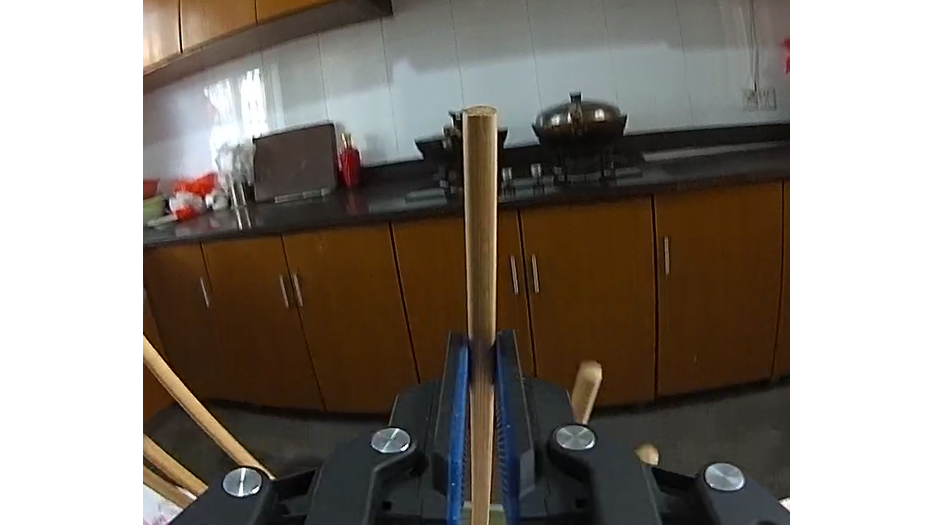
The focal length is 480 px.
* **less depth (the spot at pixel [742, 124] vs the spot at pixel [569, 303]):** The spot at pixel [569, 303].
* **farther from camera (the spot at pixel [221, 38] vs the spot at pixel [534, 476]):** The spot at pixel [221, 38].
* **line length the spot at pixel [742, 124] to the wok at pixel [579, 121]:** 0.76 metres.
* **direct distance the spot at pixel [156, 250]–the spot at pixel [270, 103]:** 0.79 metres.
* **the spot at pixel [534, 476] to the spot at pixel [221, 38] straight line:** 1.87 metres.
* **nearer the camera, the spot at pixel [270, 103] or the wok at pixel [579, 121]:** The wok at pixel [579, 121].
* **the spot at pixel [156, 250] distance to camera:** 1.54 metres.
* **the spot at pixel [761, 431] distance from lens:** 1.15 metres.
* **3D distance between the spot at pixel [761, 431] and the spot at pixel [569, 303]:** 0.71 metres.
